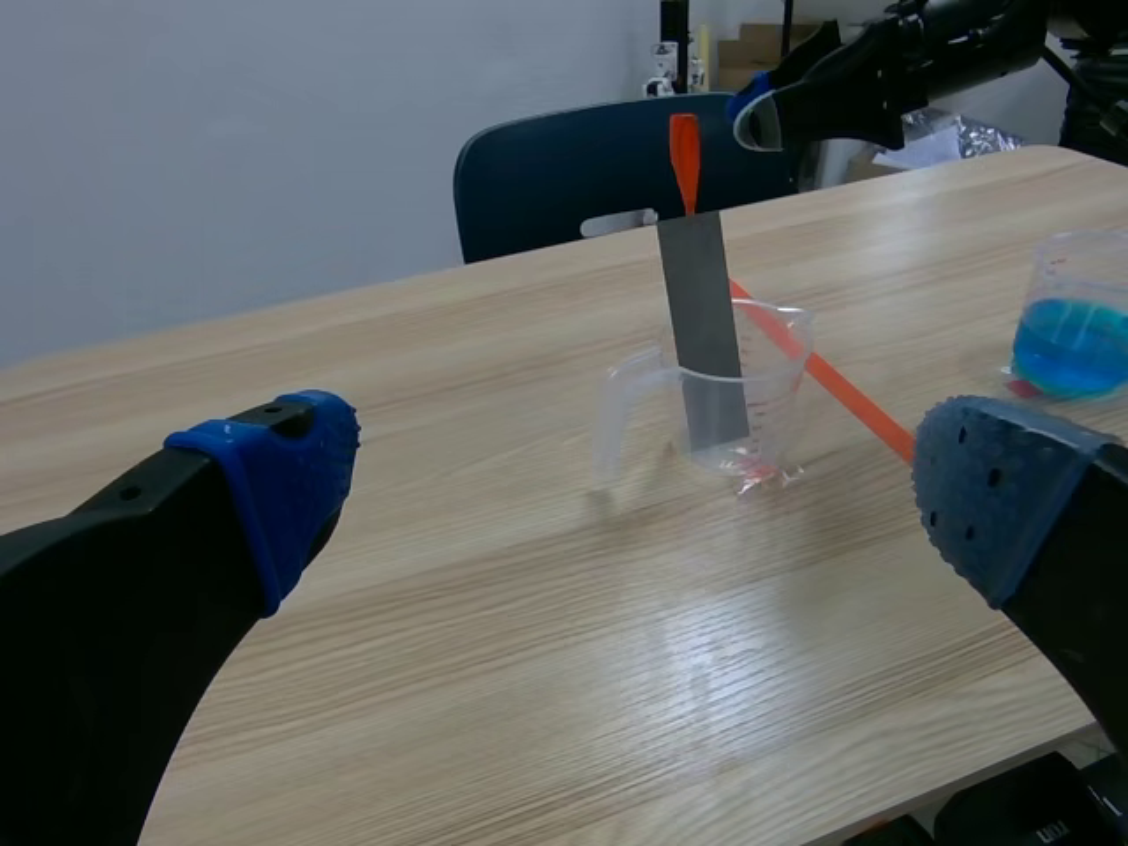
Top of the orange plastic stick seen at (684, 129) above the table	19.0 centimetres
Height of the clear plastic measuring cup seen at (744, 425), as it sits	8.7 centimetres
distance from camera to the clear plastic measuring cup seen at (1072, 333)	46.5 centimetres
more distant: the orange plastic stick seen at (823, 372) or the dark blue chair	The dark blue chair
